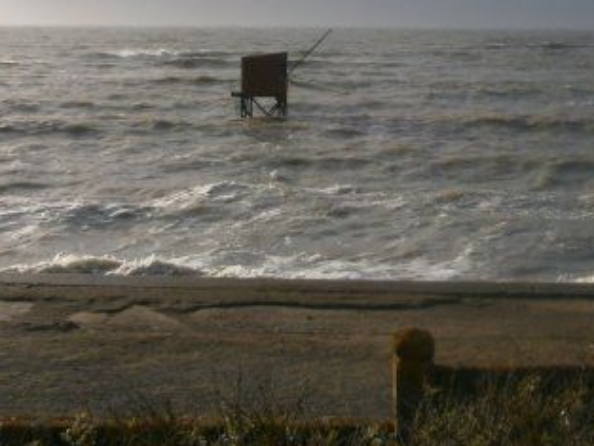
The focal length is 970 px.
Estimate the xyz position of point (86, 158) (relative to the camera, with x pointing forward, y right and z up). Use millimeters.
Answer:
(21863, -4622, 1447)

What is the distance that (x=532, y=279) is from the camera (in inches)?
443

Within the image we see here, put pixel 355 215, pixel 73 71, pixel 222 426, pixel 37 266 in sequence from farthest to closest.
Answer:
pixel 73 71 → pixel 355 215 → pixel 37 266 → pixel 222 426

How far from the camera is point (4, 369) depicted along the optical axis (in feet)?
26.4

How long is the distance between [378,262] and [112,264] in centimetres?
324

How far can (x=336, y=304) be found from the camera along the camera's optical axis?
31.5 ft

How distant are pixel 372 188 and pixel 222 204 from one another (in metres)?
3.01

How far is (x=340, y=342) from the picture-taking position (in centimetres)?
840

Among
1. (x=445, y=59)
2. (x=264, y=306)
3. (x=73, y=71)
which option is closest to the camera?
(x=264, y=306)

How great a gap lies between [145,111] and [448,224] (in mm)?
19926

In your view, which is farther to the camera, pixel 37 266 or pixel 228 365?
pixel 37 266

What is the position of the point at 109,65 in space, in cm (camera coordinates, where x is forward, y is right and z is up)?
(5694, -1086, 918)

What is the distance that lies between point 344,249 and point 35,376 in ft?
19.0

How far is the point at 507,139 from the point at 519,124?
137 inches

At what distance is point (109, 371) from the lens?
790 cm

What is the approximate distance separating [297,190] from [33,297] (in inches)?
301

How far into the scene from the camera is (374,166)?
66.6ft

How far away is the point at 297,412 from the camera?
14.9 feet

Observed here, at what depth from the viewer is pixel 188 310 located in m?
9.61

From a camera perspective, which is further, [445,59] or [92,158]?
[445,59]

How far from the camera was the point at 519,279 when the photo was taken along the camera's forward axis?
1127cm

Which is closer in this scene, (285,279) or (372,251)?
(285,279)

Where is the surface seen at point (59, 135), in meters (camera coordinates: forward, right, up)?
(26.08, -6.21, 2.33)
